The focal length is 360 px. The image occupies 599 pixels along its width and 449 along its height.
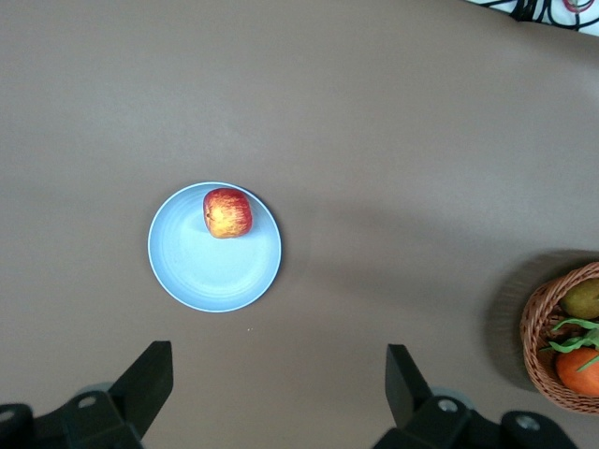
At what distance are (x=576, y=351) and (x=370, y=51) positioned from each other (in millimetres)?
542

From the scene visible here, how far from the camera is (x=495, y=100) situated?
0.542 metres

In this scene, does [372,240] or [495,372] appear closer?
[372,240]

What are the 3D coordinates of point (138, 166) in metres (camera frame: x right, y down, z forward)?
(-0.250, -0.094, 0.549)

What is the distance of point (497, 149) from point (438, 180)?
10.1cm

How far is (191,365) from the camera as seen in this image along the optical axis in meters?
0.598

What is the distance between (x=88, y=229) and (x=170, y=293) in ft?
0.543

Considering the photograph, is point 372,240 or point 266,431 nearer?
point 372,240

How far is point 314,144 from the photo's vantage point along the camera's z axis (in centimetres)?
54.8

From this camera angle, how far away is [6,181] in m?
0.549

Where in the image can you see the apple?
[227, 212]

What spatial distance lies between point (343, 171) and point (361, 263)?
0.482ft

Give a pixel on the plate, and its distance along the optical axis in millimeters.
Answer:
[211,271], 568 millimeters

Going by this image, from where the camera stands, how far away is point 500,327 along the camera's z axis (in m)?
0.597

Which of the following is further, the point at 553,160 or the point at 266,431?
the point at 266,431

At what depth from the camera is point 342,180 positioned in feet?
1.825

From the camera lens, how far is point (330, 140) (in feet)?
1.795

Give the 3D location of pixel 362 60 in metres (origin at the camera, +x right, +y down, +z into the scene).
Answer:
(0.088, -0.247, 0.531)

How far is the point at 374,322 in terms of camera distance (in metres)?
0.591
